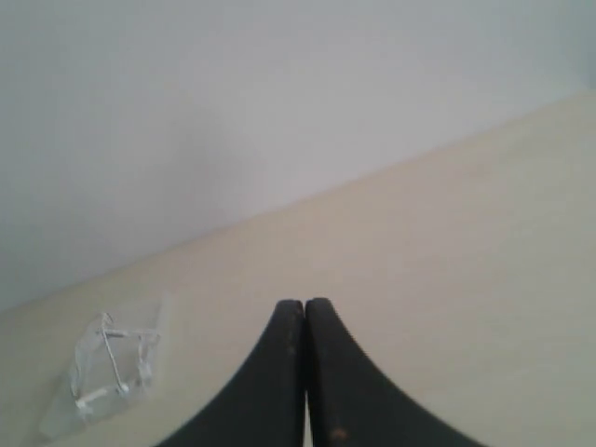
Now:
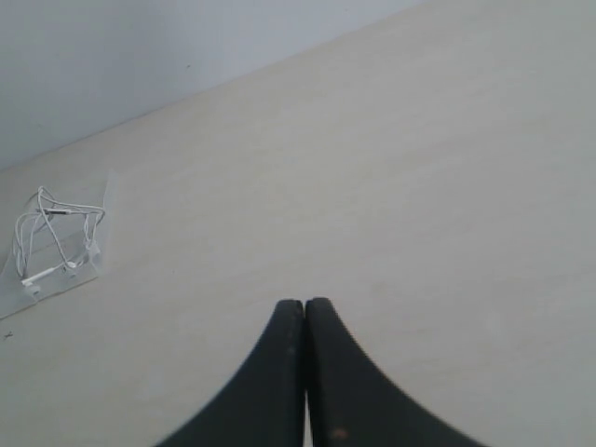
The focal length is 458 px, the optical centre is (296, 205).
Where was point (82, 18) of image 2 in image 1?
[153, 158]
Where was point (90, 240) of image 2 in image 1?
[144, 363]
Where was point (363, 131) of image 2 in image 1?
[404, 259]
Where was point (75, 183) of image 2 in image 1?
[132, 304]
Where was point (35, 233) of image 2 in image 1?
[92, 353]
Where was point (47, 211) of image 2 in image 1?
[106, 333]
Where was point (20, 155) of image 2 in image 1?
[83, 275]
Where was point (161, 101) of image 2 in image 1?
[214, 227]
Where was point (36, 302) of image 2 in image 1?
[88, 425]
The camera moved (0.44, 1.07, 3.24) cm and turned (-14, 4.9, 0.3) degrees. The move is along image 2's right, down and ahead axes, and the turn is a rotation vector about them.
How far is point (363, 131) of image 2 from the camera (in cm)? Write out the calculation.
In image 1: (404, 259)
Lens distortion: small
Corrected for the turn = (404, 259) rotated by (14, -4.9, -0.3) degrees = (363, 146)
Disparity in y = 146 - 131 = 15 px
Pixels from centre = 146 - 205 = -59 px
Depth = (focal length * move down - pixels from centre * move ahead) / disparity = (458 * 1.07 - (-59) * 3.24) / 15 = (490.06 - (-191.16)) / 15 = 681.22 / 15 = 45.4 cm
